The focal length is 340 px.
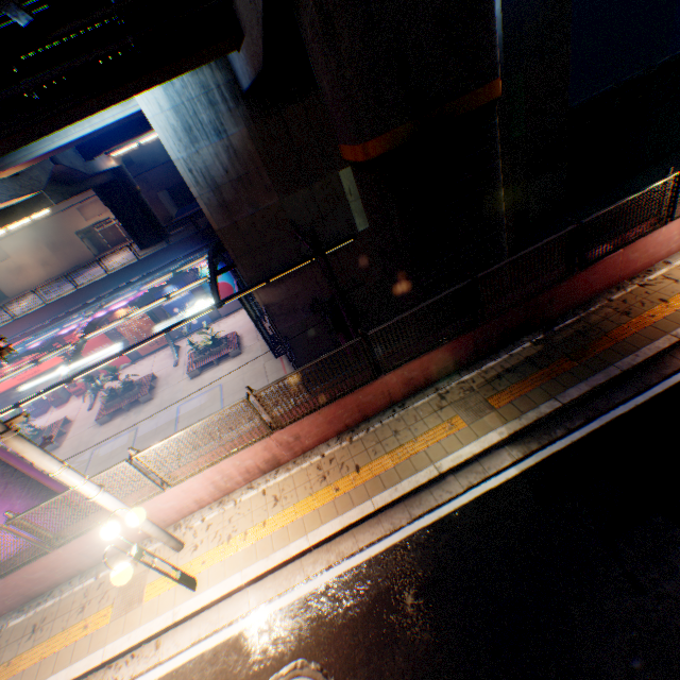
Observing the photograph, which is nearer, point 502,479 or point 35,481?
point 502,479

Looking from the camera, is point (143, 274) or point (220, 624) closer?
point (220, 624)

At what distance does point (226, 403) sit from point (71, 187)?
1649 centimetres

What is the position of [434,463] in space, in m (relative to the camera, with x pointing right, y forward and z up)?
(1.83, 6.61, -2.41)

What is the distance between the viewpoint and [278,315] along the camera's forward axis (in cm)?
1827

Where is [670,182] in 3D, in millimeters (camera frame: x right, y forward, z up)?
(7080, 7273, 3375)

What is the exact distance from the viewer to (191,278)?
27469 mm

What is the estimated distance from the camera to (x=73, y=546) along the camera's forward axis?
7086 mm

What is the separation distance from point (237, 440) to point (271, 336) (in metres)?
15.0

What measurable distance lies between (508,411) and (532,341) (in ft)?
7.04

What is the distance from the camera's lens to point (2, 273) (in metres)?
40.4

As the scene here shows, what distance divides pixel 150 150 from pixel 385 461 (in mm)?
46151

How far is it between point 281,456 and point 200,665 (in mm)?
3580

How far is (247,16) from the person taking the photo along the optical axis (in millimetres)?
7305

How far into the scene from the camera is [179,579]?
6.09 meters

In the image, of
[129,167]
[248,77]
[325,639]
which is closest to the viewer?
[325,639]

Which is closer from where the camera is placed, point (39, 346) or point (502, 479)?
point (502, 479)

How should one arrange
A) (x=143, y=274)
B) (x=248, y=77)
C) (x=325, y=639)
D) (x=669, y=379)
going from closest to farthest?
1. (x=325, y=639)
2. (x=669, y=379)
3. (x=248, y=77)
4. (x=143, y=274)

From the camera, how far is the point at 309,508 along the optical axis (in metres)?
6.82

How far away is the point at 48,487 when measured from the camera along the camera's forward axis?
9227 mm

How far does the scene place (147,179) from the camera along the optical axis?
40500mm

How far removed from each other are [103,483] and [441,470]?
608 centimetres

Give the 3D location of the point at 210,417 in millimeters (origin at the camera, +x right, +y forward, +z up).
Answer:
(-2462, 6484, -1469)
